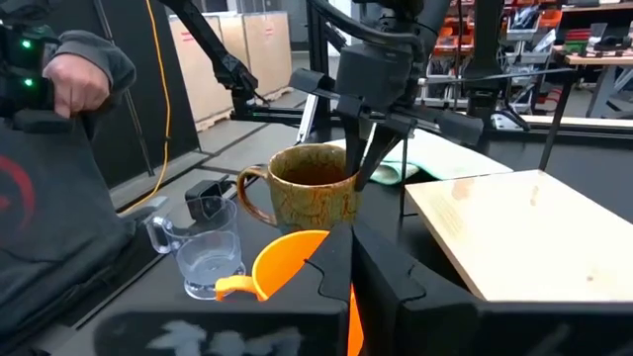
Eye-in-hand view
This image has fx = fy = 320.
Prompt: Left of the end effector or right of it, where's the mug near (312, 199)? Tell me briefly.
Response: Should be left.

